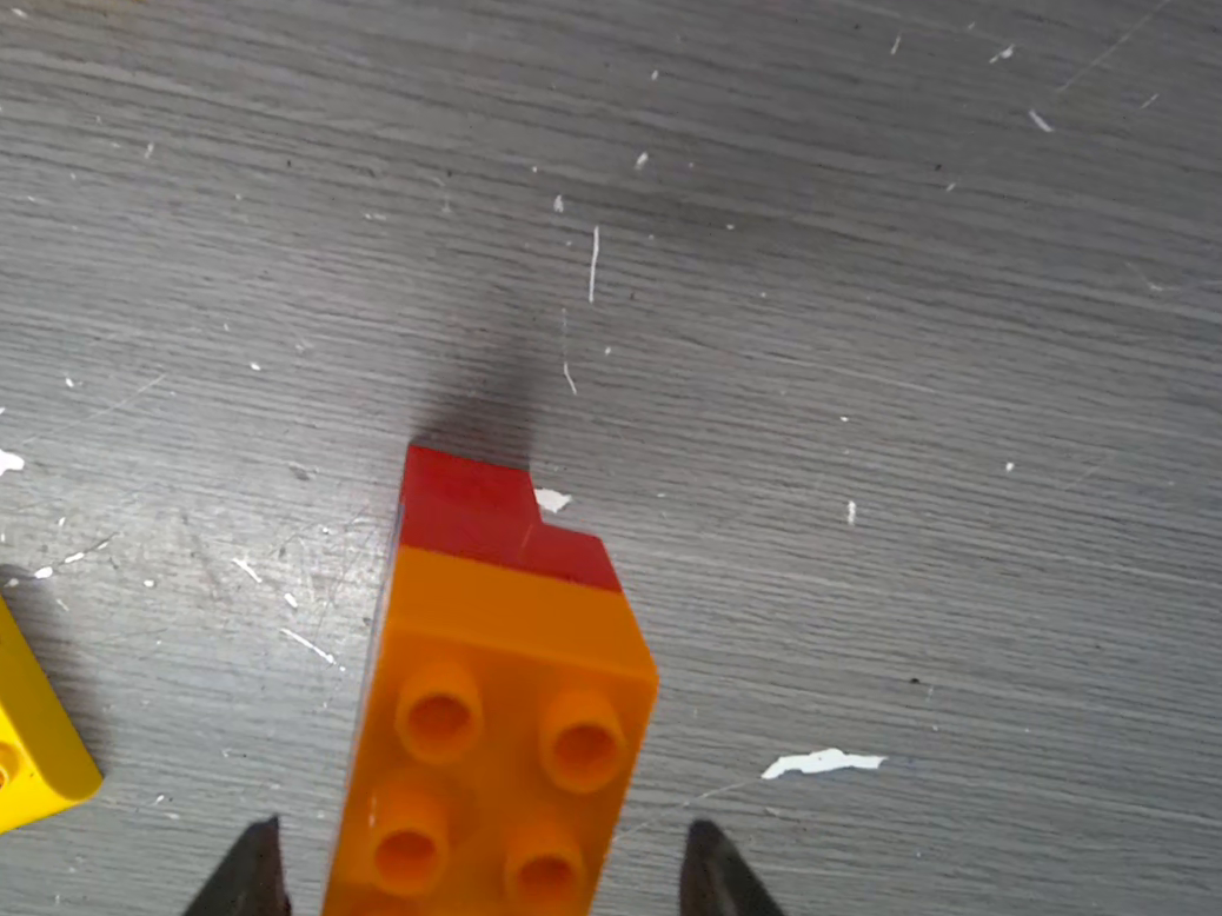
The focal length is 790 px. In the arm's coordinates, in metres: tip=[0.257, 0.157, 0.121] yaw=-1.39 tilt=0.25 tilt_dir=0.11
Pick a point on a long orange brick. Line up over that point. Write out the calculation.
Long orange brick: pixel (482, 832)
Spot straight below the gripper: (501, 858)
Error right in the picture ≈ -0.003 m
Error up in the picture ≈ 0.003 m
Picture right, in the arm's axes = (cos(yaw), sin(yaw)) = (cos(-1.39), sin(-1.39)) = (0.180, -0.984)
Picture up, in the arm's axes = (-sin(yaw), cos(yaw)) = (0.984, 0.180)
Move = error right × picture right + error up × picture up = -0.003 × (0.180, -0.984) + 0.003 × (0.984, 0.180) = (0.002, 0.003) m
Target = tip + move = (0.257, 0.157) + (0.002, 0.003) = (0.259, 0.160) m
Length of the move = √(0.002² + 0.003²) = 0.004 m
Lined up to begin with (within 0.02 m)? 0.004 < 0.02, so yes
